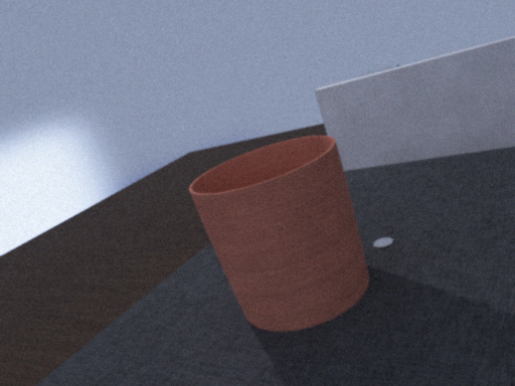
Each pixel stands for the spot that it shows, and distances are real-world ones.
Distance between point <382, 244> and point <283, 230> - 15.1 centimeters
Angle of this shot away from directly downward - 74 deg
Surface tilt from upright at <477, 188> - 90 deg
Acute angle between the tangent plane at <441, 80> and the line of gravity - 0 deg
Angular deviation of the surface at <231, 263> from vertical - 3 deg
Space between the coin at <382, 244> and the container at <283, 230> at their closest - 2.8 centimeters
